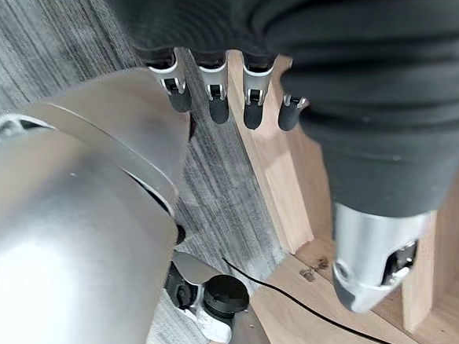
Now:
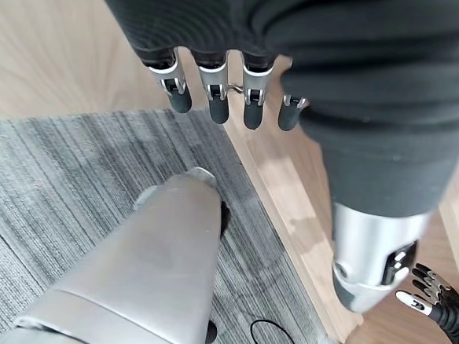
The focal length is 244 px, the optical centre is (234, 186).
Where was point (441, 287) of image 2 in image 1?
hidden
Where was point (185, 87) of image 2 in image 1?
on the gripper
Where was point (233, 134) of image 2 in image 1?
hidden
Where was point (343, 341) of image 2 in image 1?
[294, 252]
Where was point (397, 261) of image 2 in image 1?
on the gripper
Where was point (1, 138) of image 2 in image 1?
out of view
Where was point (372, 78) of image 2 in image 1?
on the gripper
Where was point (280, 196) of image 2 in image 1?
hidden
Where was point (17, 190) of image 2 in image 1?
out of view
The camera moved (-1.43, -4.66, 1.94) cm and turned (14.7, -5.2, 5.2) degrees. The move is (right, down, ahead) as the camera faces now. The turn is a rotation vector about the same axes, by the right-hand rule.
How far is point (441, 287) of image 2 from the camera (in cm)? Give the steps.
Same point in image 1: hidden, so can't triangulate
Depth by eye ~ 42.2 cm
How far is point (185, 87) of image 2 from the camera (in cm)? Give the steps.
Same point in image 1: it moves with the camera, so can't triangulate
Depth by eye ~ 15.5 cm
